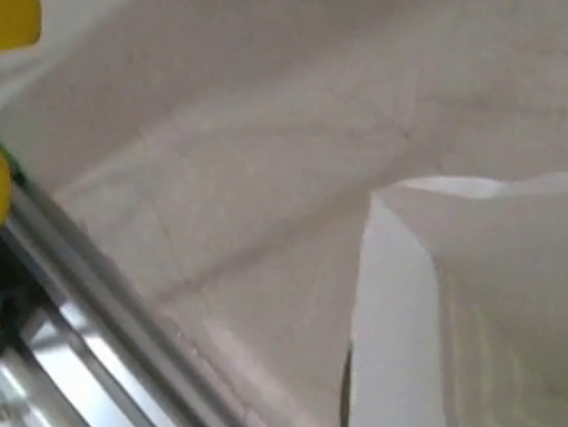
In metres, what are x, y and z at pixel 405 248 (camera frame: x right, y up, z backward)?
(0.026, -0.008, -0.162)

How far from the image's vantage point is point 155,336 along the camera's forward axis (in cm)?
39.0

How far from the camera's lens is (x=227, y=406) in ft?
1.205

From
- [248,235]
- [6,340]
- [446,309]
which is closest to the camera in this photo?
[446,309]

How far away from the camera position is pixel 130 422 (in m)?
0.388

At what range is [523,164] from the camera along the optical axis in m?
0.330

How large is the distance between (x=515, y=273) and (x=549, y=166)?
0.548 feet

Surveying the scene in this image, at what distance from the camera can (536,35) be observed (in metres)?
0.337

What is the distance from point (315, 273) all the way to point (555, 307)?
187 mm

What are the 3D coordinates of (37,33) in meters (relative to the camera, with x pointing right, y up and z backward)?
(-0.073, 0.053, -0.232)

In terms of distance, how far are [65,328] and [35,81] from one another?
14.6 centimetres

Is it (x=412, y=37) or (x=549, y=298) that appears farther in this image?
(x=412, y=37)

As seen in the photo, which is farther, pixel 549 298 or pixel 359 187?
pixel 359 187

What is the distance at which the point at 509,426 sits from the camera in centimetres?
18.5

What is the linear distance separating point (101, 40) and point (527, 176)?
0.805 feet

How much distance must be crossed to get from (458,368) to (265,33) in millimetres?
255

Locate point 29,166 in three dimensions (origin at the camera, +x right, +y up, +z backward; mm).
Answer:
(-146, 26, -440)

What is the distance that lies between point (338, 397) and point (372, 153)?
4.58 inches

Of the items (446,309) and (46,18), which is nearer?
(446,309)

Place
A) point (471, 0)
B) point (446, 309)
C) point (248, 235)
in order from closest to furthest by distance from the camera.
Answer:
point (446, 309)
point (471, 0)
point (248, 235)

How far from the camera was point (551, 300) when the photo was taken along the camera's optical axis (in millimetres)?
179

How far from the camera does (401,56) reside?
1.184 feet

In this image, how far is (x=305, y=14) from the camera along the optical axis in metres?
0.385
